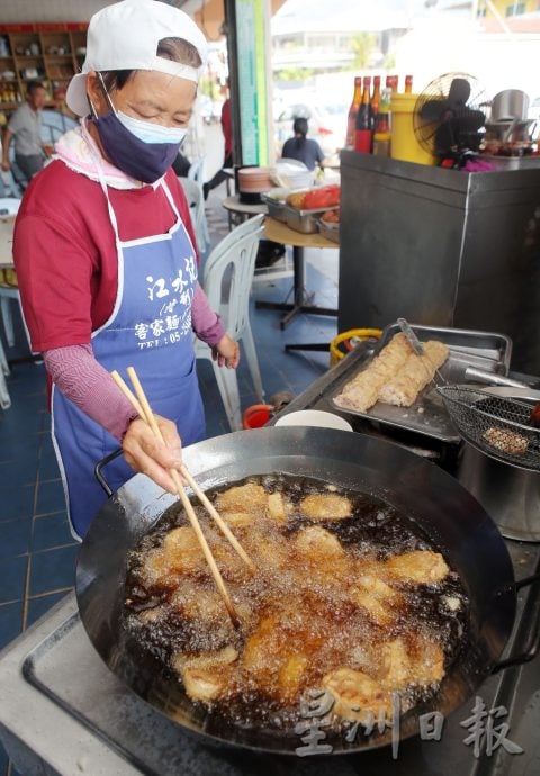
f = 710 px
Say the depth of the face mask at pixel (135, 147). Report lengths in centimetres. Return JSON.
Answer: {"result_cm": 119.2}
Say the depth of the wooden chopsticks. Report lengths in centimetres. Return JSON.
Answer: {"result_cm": 95.0}
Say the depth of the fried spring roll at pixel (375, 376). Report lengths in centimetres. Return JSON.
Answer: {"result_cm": 135.8}
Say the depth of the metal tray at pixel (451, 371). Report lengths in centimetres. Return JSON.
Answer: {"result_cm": 144.2}
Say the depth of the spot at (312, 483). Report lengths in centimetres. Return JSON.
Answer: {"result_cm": 116.6}
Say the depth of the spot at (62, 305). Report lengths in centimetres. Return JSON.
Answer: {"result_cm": 114.7}
